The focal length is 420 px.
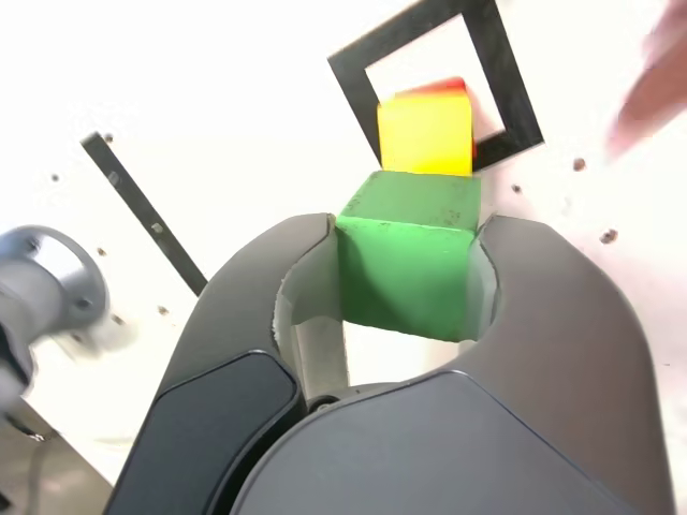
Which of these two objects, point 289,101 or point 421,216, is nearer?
point 421,216

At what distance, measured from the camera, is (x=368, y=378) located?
36.1 cm

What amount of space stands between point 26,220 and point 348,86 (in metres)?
0.292

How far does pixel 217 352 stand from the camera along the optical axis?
76 millimetres

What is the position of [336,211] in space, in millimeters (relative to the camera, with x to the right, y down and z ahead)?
(-3, -33, 298)

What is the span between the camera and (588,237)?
276mm

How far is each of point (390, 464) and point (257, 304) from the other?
0.044 meters

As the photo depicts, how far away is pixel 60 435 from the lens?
479 millimetres

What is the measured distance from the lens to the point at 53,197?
0.333 metres

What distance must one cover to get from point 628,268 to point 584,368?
27.2 centimetres

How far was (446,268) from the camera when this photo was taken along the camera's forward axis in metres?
0.108

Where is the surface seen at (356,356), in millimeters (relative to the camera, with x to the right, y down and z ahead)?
(14, 83, 352)

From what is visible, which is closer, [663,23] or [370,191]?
[370,191]

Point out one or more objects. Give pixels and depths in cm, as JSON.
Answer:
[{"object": "matte green cube", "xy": [408, 259], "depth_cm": 11.0}]

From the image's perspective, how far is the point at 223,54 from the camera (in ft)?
0.862

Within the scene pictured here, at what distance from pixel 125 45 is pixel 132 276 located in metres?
0.179

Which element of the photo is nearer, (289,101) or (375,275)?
(375,275)

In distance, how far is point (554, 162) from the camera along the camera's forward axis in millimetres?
259
